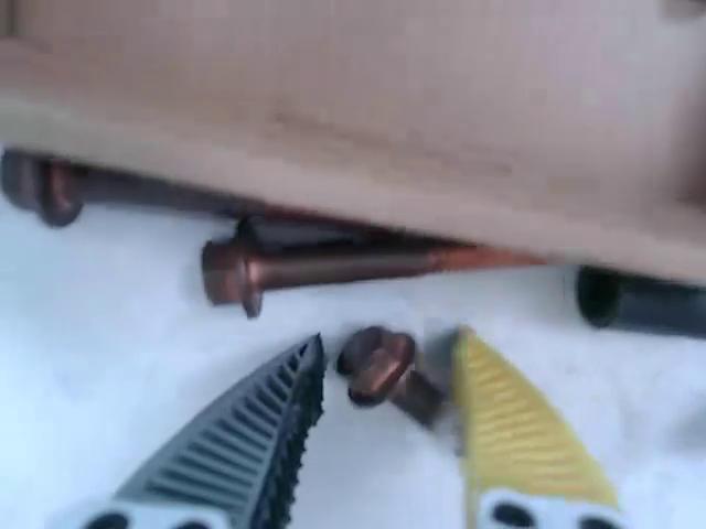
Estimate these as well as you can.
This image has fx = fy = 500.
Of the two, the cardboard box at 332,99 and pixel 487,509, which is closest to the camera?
Pixel 487,509.
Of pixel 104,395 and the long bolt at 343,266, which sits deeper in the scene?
Pixel 104,395.
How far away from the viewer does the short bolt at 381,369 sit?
113 mm.
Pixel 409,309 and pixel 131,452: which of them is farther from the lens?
Pixel 131,452.
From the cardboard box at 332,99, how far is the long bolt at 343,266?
34 mm.
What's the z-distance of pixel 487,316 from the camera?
118 mm.
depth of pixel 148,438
136 mm.
